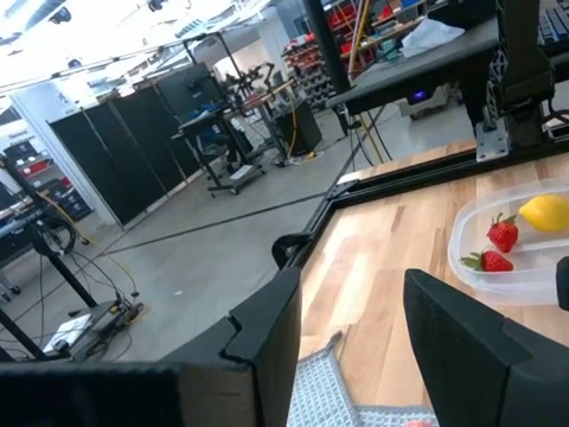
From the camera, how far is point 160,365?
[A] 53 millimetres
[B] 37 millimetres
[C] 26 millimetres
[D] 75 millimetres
[B]
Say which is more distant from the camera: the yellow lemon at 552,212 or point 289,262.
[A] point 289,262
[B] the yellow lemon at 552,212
[A]
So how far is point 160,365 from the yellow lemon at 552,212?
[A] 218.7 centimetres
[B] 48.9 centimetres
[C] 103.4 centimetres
[B]
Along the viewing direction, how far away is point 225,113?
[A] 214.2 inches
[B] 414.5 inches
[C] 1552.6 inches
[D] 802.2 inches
[A]
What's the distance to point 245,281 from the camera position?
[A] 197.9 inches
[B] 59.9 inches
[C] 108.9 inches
[C]
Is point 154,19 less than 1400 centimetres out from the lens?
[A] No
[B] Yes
[B]
